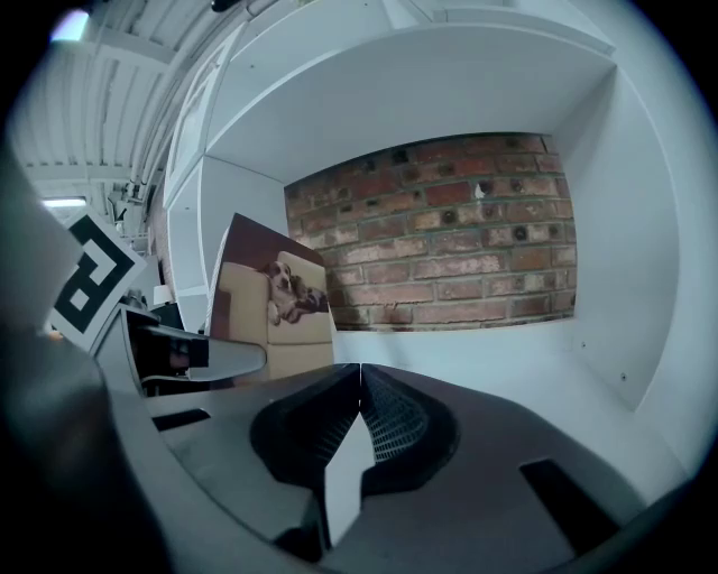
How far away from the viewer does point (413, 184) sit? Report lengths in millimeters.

Estimated at 379mm.

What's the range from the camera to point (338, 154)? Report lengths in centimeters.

Estimated at 33.2cm.

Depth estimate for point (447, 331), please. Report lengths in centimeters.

Point (447, 331) sits about 34.5cm away.

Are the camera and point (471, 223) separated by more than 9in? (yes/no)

yes

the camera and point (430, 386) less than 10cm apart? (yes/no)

yes

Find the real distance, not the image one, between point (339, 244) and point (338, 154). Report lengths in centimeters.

It comes to 23.6cm.

